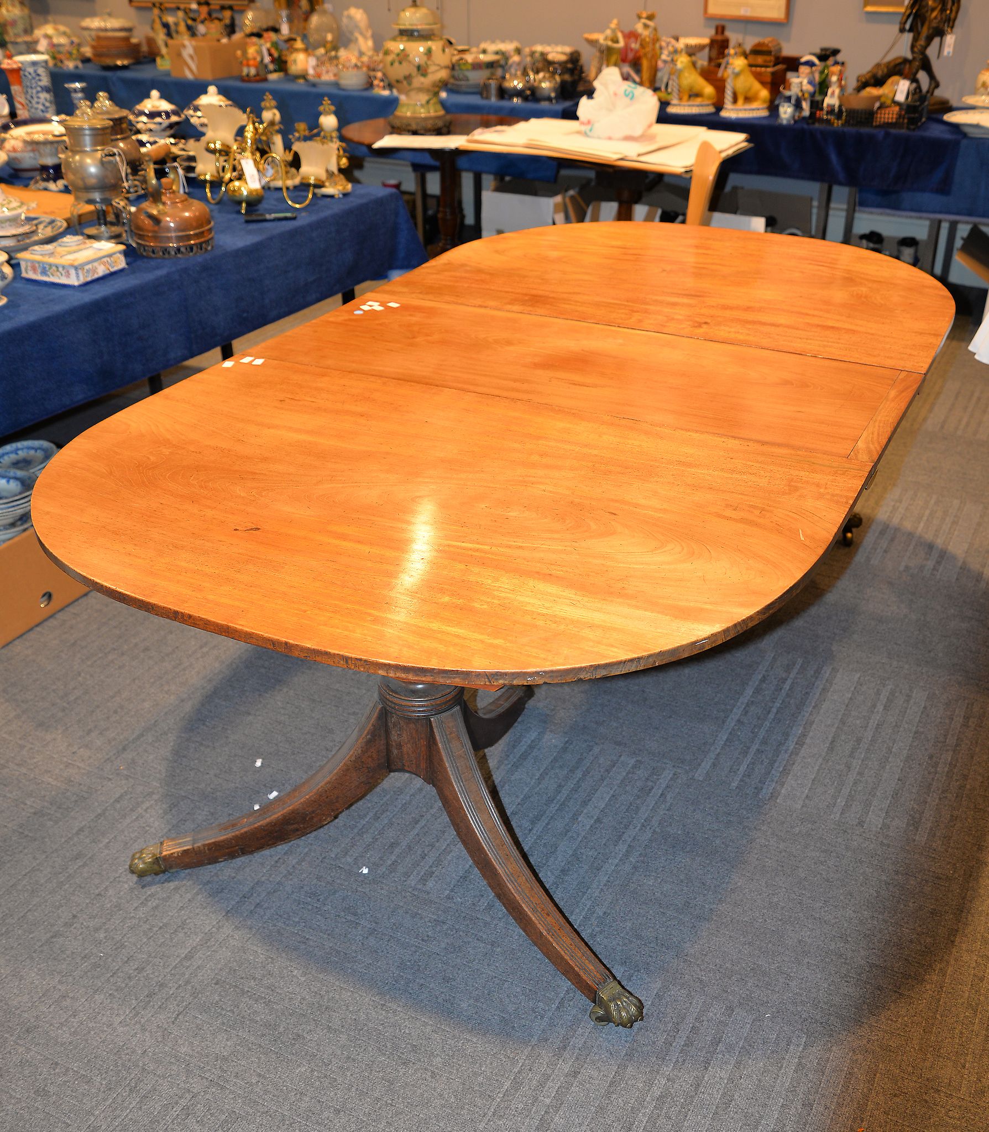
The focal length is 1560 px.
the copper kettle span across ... 0.22m.
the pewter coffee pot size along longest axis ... 0.32m.
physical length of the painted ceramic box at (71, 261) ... 0.22m.
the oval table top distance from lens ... 2.41m.
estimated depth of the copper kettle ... 3.42m.
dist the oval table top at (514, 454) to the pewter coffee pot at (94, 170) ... 1.56m.
